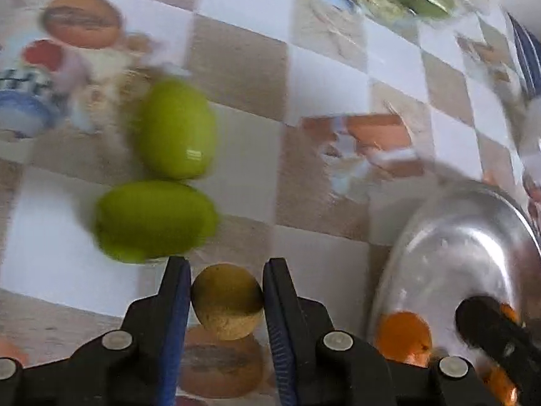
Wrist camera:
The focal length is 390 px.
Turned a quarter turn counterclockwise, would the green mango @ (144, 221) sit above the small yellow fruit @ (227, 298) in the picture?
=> no
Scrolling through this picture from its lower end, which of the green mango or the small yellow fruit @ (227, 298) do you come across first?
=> the small yellow fruit
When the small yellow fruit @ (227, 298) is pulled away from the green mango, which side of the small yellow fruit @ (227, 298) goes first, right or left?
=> right
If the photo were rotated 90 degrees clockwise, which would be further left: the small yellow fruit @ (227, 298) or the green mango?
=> the small yellow fruit
